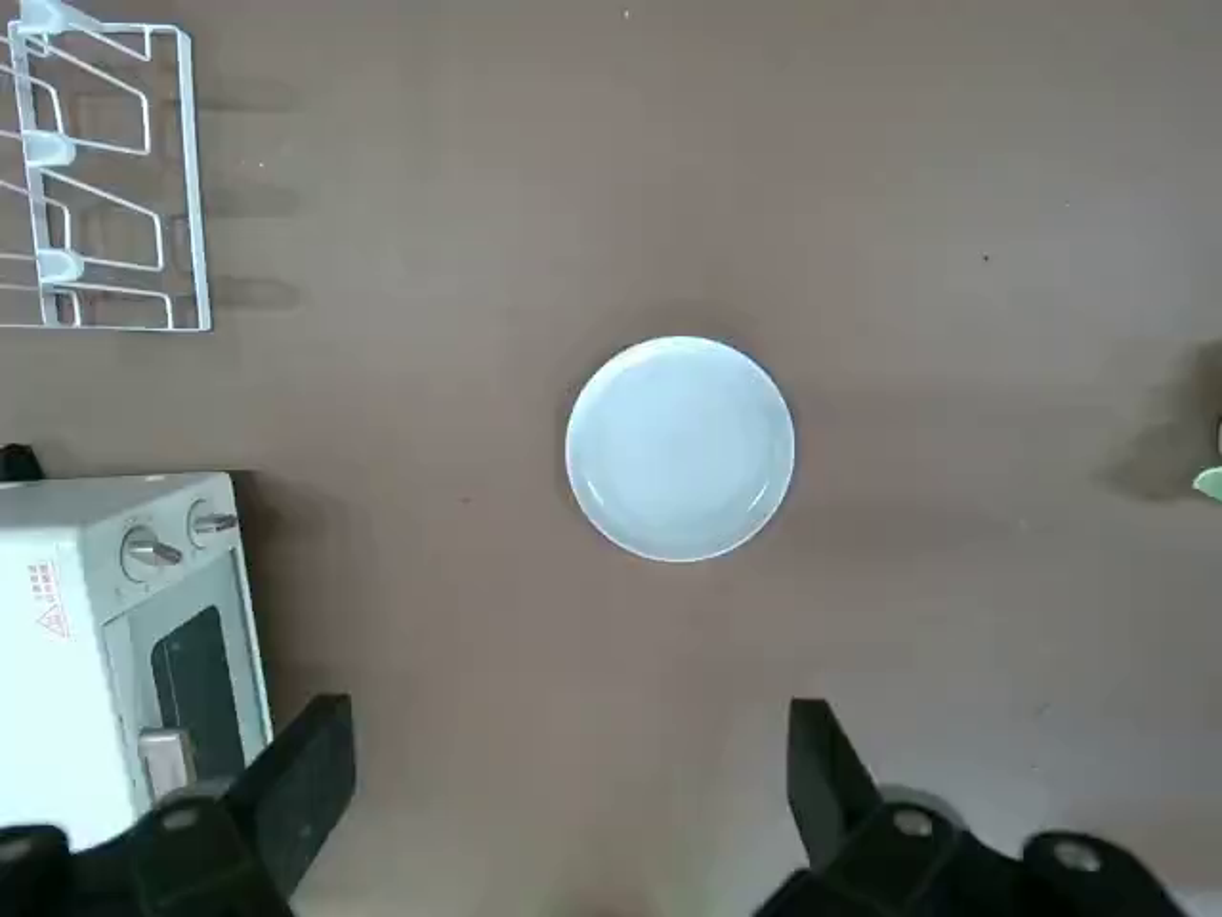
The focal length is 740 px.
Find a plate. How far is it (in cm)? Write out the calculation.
Position in the image: (680, 428)
Endpoints: (566, 448), (793, 448)
Span in pixels = 793 − 566 = 227 px
Physical span ≈ 18.3 cm
Depth = focal length × physical span / span in pixels = 740 × 18.3 / 227 = 59.7 cm
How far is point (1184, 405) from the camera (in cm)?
59.9
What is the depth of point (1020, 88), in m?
0.56
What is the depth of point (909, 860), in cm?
8.8
